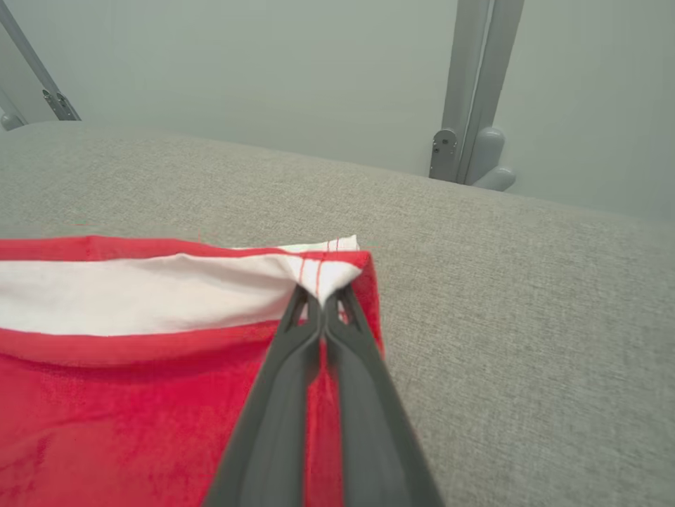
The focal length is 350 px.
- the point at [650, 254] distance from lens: 8 inches
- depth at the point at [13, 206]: 11 inches
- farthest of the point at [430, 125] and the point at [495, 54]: The point at [430, 125]
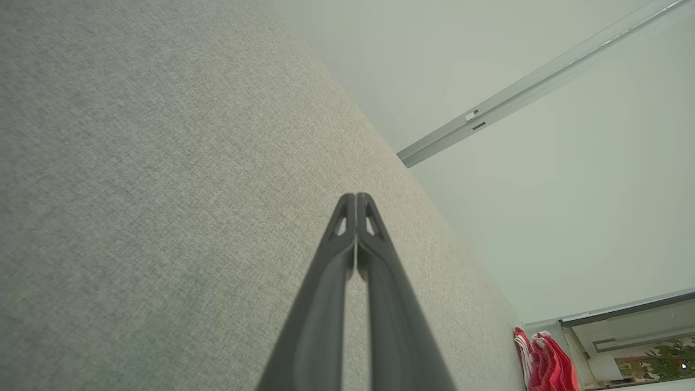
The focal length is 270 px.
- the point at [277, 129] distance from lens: 9 inches
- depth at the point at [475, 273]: 19 inches
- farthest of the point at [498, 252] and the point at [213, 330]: The point at [498, 252]
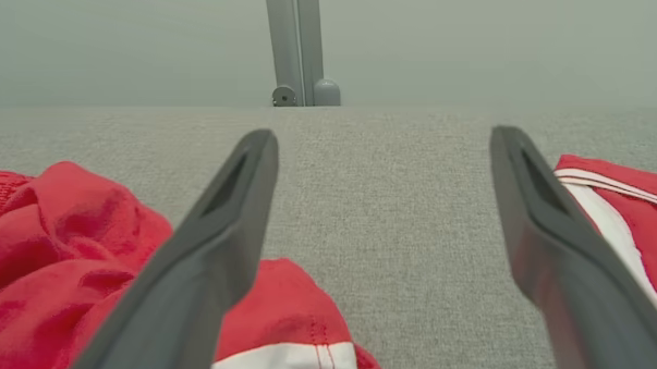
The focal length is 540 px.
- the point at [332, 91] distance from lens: 32 inches
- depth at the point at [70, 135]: 17 inches
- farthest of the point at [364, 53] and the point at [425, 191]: The point at [364, 53]
